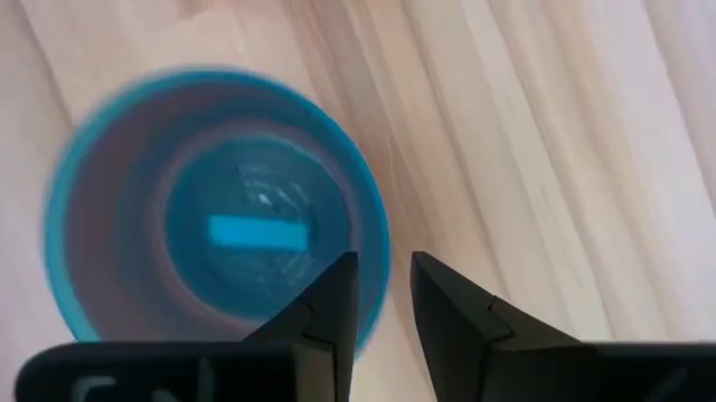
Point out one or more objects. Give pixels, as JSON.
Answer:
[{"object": "blue bowl", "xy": [224, 212]}]

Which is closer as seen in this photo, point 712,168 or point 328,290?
point 328,290

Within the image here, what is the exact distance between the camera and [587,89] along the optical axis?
156 mm

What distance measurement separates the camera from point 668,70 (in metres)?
0.15

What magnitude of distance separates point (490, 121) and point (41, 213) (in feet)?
0.71

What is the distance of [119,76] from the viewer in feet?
0.54

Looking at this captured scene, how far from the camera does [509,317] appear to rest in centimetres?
6.7

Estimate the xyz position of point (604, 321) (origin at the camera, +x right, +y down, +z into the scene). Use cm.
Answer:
(11.6, 5.5, 16.6)

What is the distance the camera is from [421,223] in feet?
0.54

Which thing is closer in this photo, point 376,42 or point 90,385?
point 90,385

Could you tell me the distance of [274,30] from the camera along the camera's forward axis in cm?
15.9

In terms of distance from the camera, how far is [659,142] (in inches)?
6.17

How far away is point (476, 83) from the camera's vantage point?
15.8cm

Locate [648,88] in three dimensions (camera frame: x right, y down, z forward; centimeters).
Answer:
(12.7, -4.9, 15.5)

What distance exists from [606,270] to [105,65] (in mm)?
248

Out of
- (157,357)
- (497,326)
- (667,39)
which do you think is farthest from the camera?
(667,39)

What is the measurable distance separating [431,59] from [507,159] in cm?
5.5

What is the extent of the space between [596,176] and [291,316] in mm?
155
